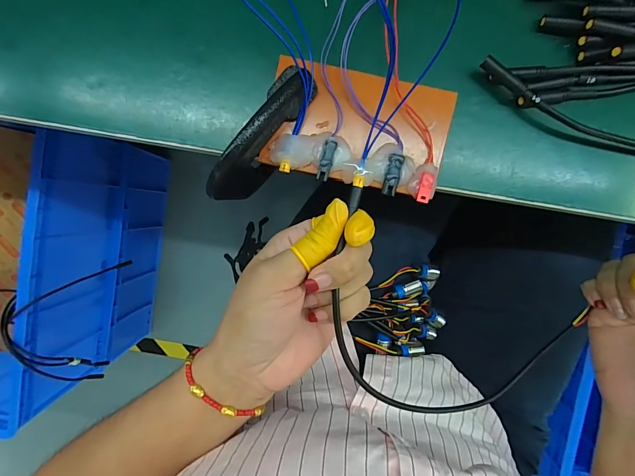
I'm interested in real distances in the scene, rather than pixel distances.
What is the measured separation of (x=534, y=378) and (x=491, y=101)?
0.960ft

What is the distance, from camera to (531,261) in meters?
0.385

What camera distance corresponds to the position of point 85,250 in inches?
27.30

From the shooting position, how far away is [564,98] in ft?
0.769

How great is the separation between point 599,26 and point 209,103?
25.8cm

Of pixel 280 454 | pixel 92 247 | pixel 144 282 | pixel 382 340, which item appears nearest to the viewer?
pixel 280 454

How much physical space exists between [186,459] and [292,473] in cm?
8.5

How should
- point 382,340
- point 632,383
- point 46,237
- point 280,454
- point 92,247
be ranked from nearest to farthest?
point 280,454 < point 632,383 < point 382,340 < point 46,237 < point 92,247

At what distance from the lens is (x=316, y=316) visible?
0.235 meters

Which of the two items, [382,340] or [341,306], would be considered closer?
[341,306]

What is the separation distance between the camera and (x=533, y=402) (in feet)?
1.248

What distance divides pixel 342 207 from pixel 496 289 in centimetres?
26.6

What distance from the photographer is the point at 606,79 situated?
0.232 m

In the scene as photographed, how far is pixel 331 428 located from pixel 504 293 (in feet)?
0.844

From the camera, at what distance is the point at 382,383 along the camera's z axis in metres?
0.320

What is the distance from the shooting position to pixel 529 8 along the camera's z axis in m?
0.238

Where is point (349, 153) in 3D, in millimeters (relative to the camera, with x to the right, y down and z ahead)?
(21, -56, 236)

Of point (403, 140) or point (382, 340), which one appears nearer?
point (403, 140)

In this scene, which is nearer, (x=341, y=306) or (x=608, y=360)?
(x=341, y=306)

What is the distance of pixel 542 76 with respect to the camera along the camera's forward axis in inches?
9.01

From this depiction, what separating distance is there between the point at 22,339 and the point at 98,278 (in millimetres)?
194

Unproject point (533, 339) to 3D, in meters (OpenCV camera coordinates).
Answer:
(0.213, 0.100, 0.351)

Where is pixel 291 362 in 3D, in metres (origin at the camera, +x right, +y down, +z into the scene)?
(-0.017, 0.079, 0.227)
